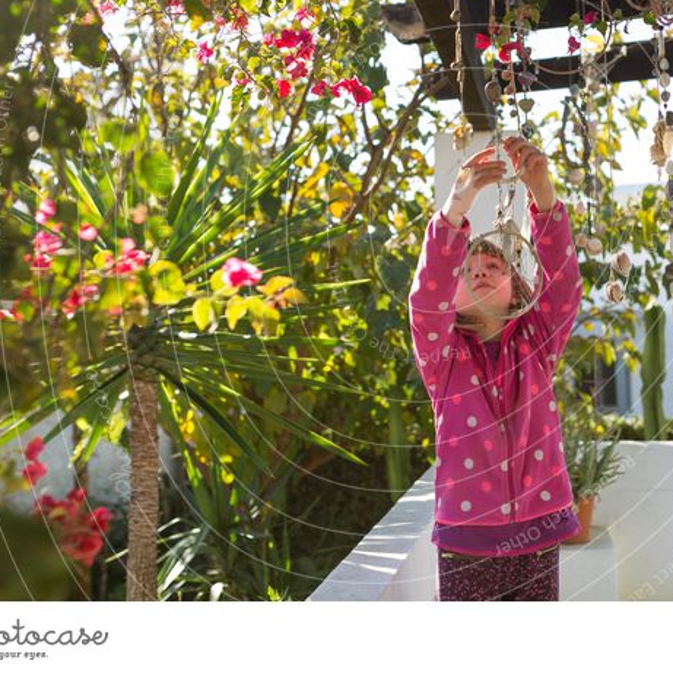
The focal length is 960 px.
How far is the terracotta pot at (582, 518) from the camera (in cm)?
235.0
